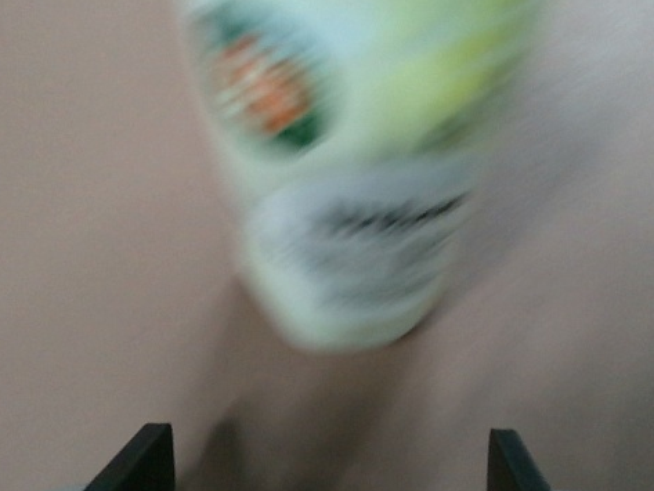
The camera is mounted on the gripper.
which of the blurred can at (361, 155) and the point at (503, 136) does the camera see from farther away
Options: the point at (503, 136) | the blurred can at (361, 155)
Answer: the point at (503, 136)
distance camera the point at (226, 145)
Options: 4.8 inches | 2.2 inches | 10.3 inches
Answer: 4.8 inches
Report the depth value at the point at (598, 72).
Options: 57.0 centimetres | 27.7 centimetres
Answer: 27.7 centimetres
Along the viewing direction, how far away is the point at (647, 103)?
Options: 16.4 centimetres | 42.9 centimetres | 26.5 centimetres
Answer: 26.5 centimetres
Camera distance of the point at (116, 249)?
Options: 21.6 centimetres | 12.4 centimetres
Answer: 21.6 centimetres
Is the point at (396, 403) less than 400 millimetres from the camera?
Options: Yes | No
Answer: Yes
